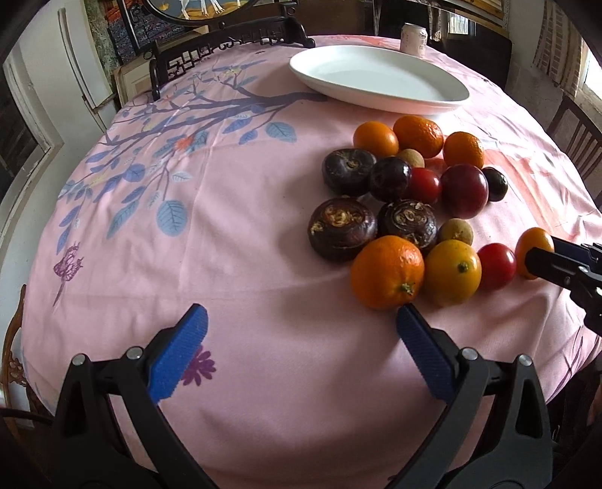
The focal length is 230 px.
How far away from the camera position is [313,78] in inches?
7.95

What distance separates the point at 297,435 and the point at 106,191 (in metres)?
0.300

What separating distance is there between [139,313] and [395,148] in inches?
8.63

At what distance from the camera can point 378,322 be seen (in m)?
0.112

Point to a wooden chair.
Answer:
(575, 138)

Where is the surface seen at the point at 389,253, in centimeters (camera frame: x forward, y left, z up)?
(9.9, -4.0, -0.7)

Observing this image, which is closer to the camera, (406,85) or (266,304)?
(266,304)

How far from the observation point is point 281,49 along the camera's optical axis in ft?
1.353

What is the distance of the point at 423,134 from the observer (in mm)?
151

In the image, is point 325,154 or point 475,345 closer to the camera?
point 475,345

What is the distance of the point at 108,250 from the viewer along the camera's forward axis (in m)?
0.151

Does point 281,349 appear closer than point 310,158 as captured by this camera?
Yes

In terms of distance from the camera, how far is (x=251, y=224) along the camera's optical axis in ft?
0.501

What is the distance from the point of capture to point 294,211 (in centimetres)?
15.6

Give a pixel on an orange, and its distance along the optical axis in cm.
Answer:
(387, 272), 9.8 cm

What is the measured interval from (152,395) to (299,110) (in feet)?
0.870

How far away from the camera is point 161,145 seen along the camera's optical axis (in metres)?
0.229

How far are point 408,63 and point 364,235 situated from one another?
37.8 cm

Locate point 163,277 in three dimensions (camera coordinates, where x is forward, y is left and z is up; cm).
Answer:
(13.5, 9.3, -2.6)
